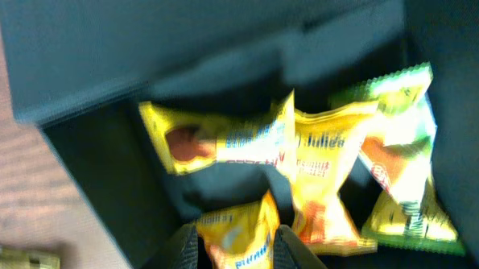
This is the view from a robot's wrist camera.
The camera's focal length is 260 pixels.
If you swept your eyes up from the bottom edge of the picture, which of the crinkled yellow snack packet at 196,139 or the green packet at 420,230 would you come to first?
[A] the crinkled yellow snack packet [B] the green packet
B
Which appears later when sweeping across the photo from left to right, the crinkled yellow snack packet at 196,139 or the green packet at 420,230?
[A] the crinkled yellow snack packet [B] the green packet
B
Which direction word would guide someone correctly about where the green packet at 420,230 is relative to the crinkled yellow snack packet at 196,139, left or right?
[A] right [B] left
A
If this image were a map with north pointing up, which of the green packet at 420,230 or the crinkled yellow snack packet at 196,139 would lie further north?
[A] the crinkled yellow snack packet [B] the green packet
A
